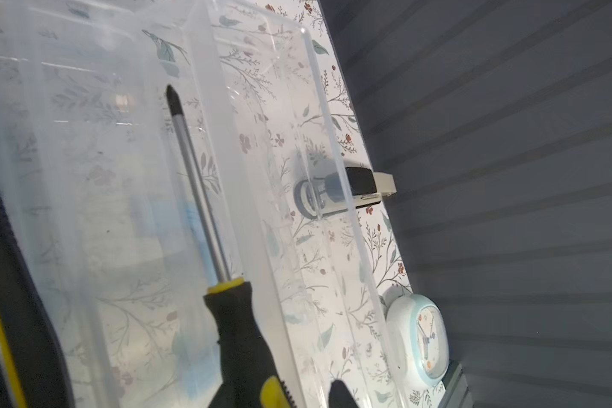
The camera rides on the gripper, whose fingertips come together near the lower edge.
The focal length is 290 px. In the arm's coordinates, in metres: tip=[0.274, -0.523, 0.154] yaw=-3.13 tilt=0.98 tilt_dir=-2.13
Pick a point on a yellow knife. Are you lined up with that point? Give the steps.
Yellow knife: at (2, 297)
Going straight down, the gripper lands at: (273, 398)
Gap right in the picture ≈ -0.076 m
Gap up in the picture ≈ 0.030 m
Picture right, in the arm's axes = (cos(yaw), sin(yaw)) = (cos(-3.13), sin(-3.13)) = (-1.000, -0.012)
Picture up, in the arm's axes = (-sin(yaw), cos(yaw)) = (0.012, -1.000)
Move = gap right * picture right + gap up * picture up = -0.076 * (-1.000, -0.012) + 0.030 * (0.012, -1.000) = (0.076, -0.029) m
New position = tip + move = (0.274, -0.523) + (0.076, -0.029) = (0.350, -0.552) m
Distance to move = sqrt(0.076^2 + (-0.029)^2) = 0.081 m
Lined up (within 0.02 m)? 0.081 >= 0.02, so no
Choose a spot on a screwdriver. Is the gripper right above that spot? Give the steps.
Screwdriver: at (240, 332)
Going straight down, the gripper lands at: (273, 398)
Gap right in the picture ≈ -0.010 m
Gap up in the picture ≈ 0.020 m
Picture right, in the arm's axes = (cos(yaw), sin(yaw)) = (cos(-3.13), sin(-3.13)) = (-1.000, -0.012)
Picture up, in the arm's axes = (-sin(yaw), cos(yaw)) = (0.012, -1.000)
Move = gap right * picture right + gap up * picture up = -0.010 * (-1.000, -0.012) + 0.020 * (0.012, -1.000) = (0.010, -0.020) m
New position = tip + move = (0.274, -0.523) + (0.010, -0.020) = (0.284, -0.543) m
Distance to move = sqrt(0.010^2 + (-0.020)^2) = 0.022 m
Lined up (within 0.02 m)? 0.022 >= 0.02, so no
